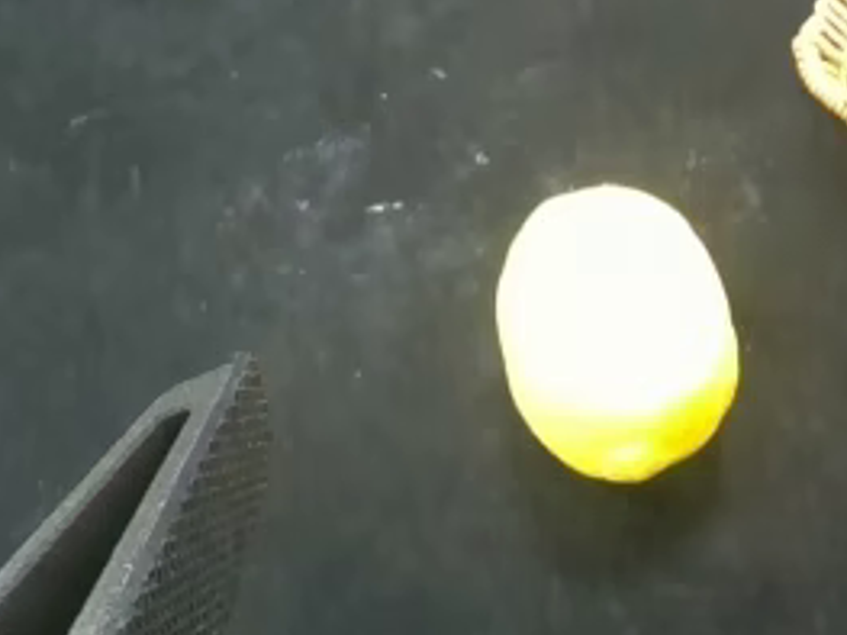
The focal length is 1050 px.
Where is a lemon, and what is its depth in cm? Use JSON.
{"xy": [616, 323], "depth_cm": 26.2}
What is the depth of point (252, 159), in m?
0.341
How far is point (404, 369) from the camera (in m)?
0.313
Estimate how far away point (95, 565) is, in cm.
9.6
